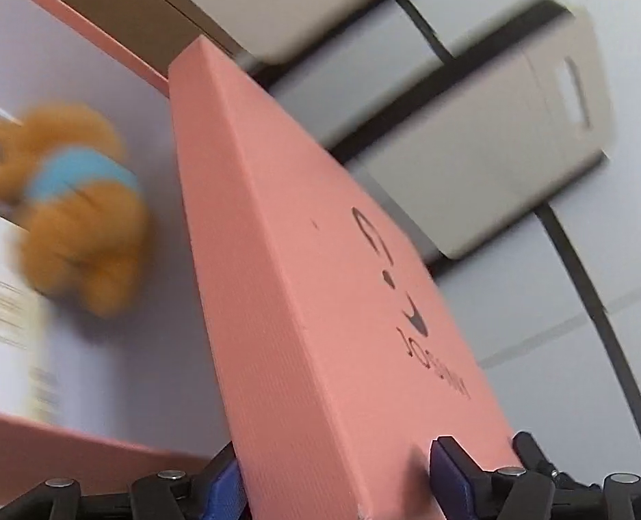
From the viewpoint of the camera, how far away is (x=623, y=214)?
2.290 feet

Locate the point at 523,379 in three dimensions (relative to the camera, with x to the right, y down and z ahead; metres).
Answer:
(0.297, 0.170, 0.694)

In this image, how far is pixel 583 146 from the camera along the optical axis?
674mm

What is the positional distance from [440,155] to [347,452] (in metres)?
0.516

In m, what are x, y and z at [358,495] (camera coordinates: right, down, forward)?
(0.009, 0.054, 0.110)

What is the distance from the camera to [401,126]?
0.540m

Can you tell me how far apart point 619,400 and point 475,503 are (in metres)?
0.652

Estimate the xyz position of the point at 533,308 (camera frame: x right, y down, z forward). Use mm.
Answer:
(320, 67, 725)

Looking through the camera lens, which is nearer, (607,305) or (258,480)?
(258,480)

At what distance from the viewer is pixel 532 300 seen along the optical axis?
28.78 inches

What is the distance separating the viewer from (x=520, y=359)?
0.708 meters

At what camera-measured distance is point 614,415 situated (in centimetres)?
60.4

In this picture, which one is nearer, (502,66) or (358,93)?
(502,66)

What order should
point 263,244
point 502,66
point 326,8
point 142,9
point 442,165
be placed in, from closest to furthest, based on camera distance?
point 263,244 → point 326,8 → point 502,66 → point 442,165 → point 142,9

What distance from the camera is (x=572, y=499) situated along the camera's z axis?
8.5 cm

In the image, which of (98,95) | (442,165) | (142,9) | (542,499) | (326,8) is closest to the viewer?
(542,499)

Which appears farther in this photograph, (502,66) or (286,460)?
(502,66)

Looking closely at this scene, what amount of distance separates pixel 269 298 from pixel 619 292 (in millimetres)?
681

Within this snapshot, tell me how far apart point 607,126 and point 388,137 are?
37.3cm

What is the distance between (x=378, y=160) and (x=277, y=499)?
473mm

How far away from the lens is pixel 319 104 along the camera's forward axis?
1200mm

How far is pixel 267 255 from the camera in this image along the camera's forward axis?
0.162 metres

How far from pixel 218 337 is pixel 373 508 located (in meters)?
0.072
